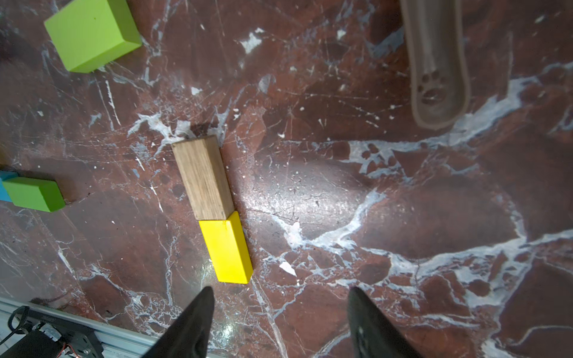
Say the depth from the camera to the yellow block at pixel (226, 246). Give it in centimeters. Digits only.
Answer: 16.6
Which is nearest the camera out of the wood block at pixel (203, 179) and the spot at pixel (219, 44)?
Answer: spot at pixel (219, 44)
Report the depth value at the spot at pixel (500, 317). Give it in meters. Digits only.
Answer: 0.142
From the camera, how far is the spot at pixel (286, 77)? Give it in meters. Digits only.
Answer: 0.124
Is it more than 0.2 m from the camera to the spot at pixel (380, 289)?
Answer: nope
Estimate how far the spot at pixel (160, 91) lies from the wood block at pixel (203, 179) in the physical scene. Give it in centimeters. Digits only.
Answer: 6.9
